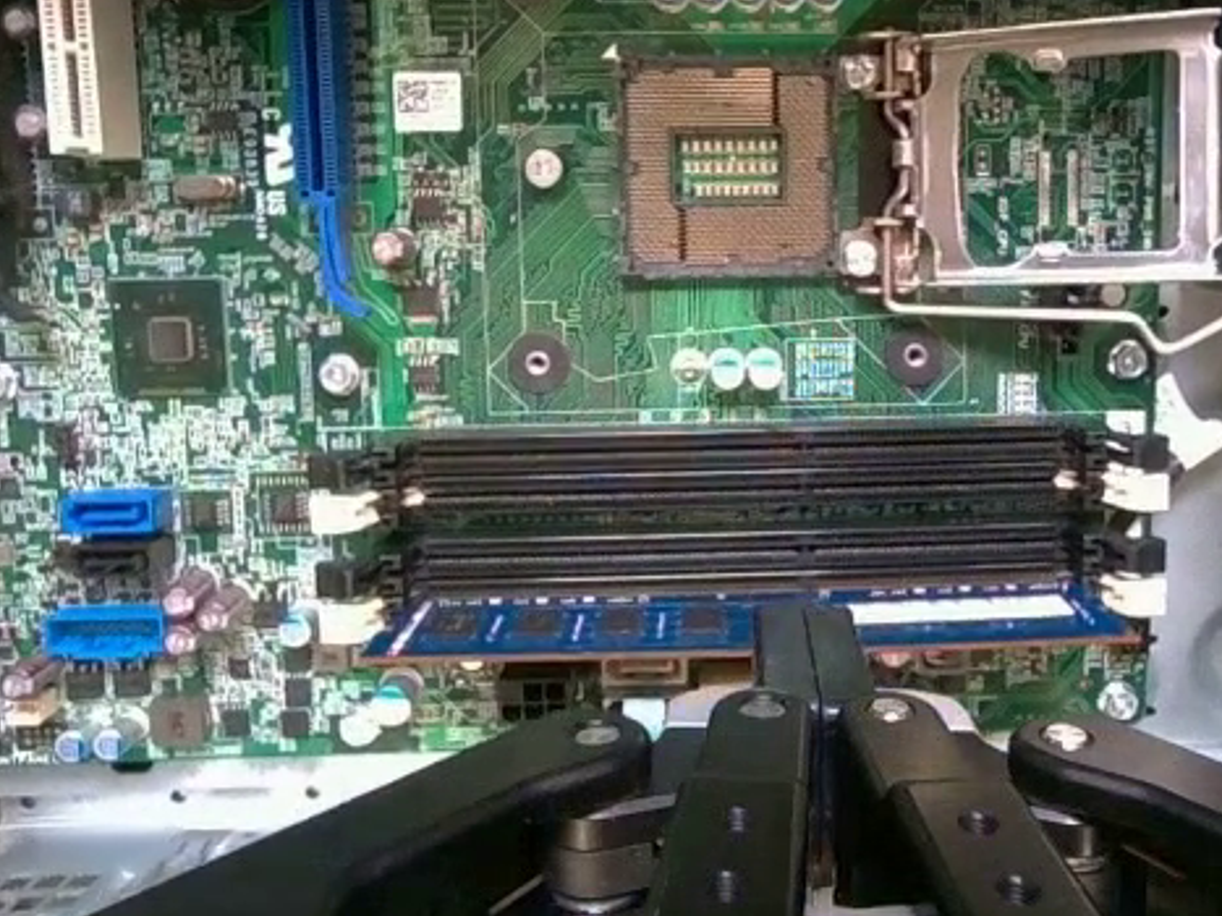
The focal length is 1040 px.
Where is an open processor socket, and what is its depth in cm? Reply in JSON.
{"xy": [728, 168], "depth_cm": 20.1}
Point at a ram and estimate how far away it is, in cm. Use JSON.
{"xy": [574, 626], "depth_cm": 19.0}
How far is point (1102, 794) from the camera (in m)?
0.100
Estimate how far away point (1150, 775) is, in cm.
10.0
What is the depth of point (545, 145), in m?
0.200
